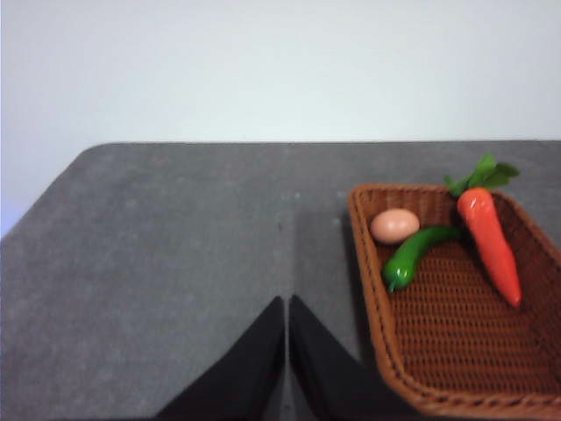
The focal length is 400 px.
The photo places the green pepper @ (412, 256) at a depth of 0.41 m.
The straight-line distance between the carrot @ (491, 241) and the green pepper @ (412, 256) is 0.09 m.
The distance of the egg @ (394, 224) from the basket @ (372, 299) is about 0.15 m.
Measured in 3D, the distance from the spot at (56, 358) to the spot at (211, 108) is 0.48 m.
From where the picture was taken, the spot at (393, 160) is about 0.69 m away.
A string stretched from the spot at (110, 144) to the spot at (413, 233) would measure 0.57 m.
In the real scene, the spot at (457, 190) and the spot at (549, 381) are separated by 0.23 m, point to point.
The camera is separated from the basket @ (372, 299) by 0.33 m.
